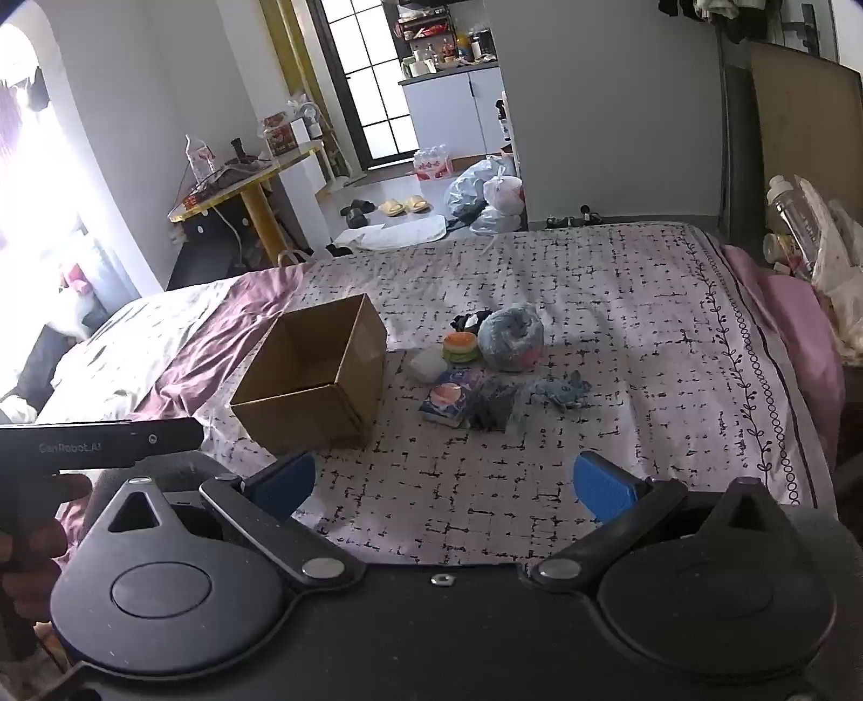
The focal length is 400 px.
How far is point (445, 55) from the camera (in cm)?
230.3
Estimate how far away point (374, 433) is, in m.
0.467
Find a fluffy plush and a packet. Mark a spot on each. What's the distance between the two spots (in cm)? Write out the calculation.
Fluffy plush: pixel (510, 336), depth ≈ 46.2 cm
Packet: pixel (450, 399), depth ≈ 44.9 cm
Offset across the image ≈ 9.9 cm
Depth offset = 46.2 - 44.9 = 1.3 cm
Total distance = √(offset across the image² + depth offset²) = √(9.9² + 1.3²) = 10.0 cm
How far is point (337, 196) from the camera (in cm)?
287.2
